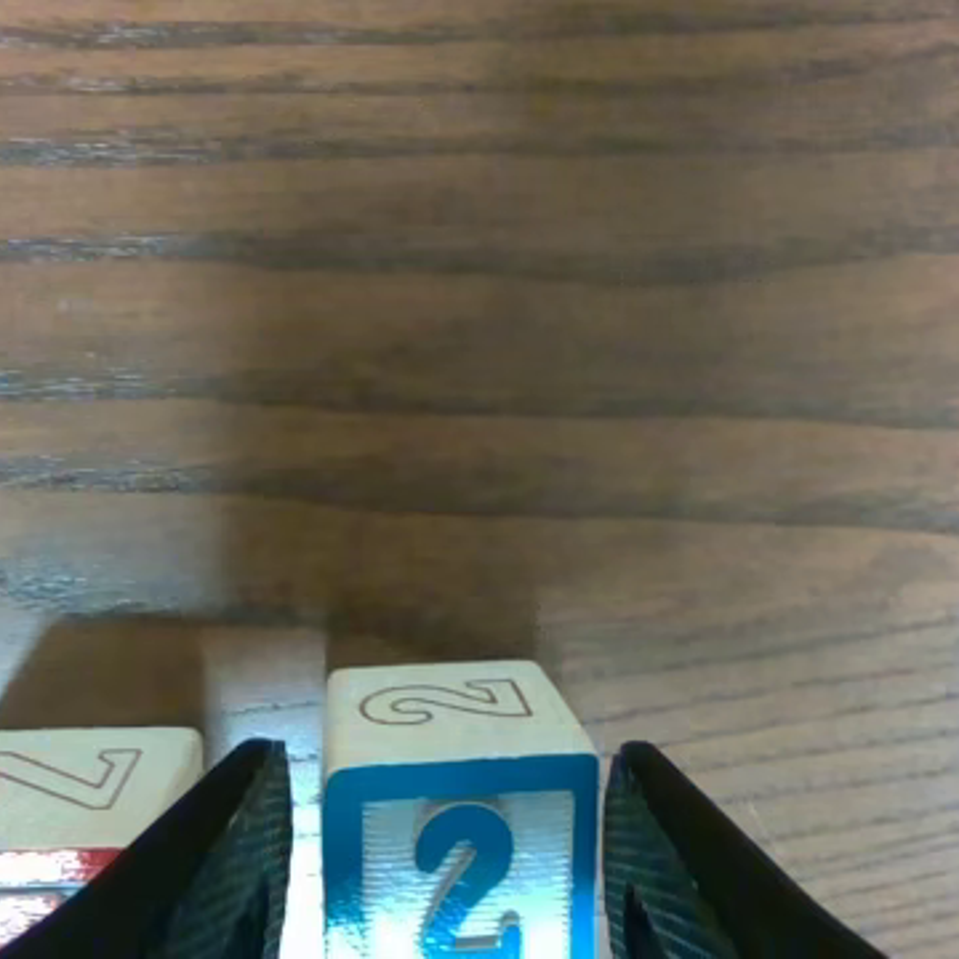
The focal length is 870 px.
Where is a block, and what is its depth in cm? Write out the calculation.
Pixel: (462, 763)
Edge pixels: (323, 809), (595, 809)
Apparent size = 595 - 323 = 272 px
Actual size ~ 2.8 cm
Depth = focal length * actual size / apparent size = 870 * 2.8 / 272 = 9.0 cm
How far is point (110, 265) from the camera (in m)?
0.108
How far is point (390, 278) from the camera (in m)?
0.113
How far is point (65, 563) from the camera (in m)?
0.112
